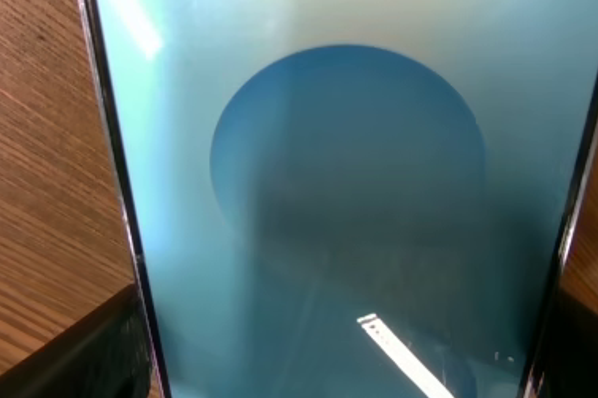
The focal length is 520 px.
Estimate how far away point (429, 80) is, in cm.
7.0
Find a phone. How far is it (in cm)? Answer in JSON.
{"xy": [354, 0], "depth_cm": 6.6}
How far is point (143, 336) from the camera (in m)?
0.085
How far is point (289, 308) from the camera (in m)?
0.087
